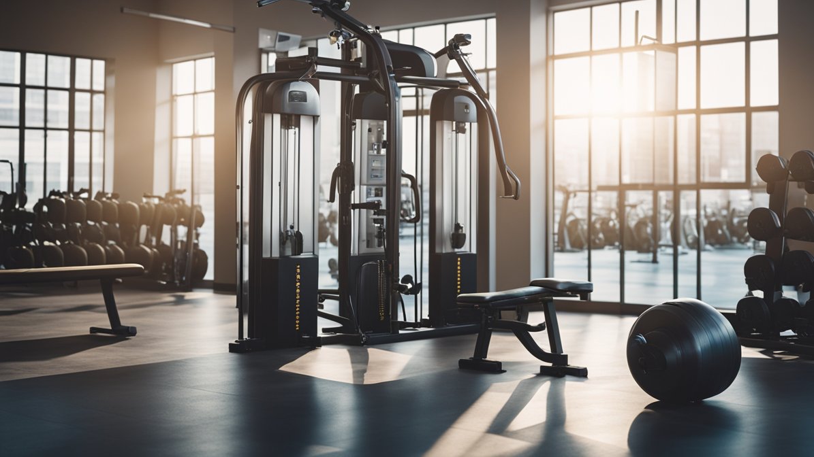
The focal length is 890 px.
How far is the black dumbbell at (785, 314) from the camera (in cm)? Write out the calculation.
Endpoints: (784, 297), (784, 331)
Real size ≈ 26.1 cm
Size in pixels = 331 - 297 = 34 px
Depth = focal length × real size / size in pixels = 890 × 26.1 / 34 = 683.2 cm
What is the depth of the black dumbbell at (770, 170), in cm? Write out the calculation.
Endpoints: (755, 169), (788, 169)
Real size ≈ 26.8 cm
Size in pixels = 788 - 755 = 33 px
Depth = focal length × real size / size in pixels = 890 × 26.8 / 33 = 722.8 cm
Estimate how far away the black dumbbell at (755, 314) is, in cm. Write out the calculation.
Endpoints: (752, 295), (752, 333)
Real size ≈ 29.6 cm
Size in pixels = 333 - 295 = 38 px
Depth = focal length × real size / size in pixels = 890 × 29.6 / 38 = 693.3 cm
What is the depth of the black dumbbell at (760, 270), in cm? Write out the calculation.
Endpoints: (763, 254), (763, 291)
Real size ≈ 29.6 cm
Size in pixels = 291 - 254 = 37 px
Depth = focal length × real size / size in pixels = 890 × 29.6 / 37 = 712.0 cm
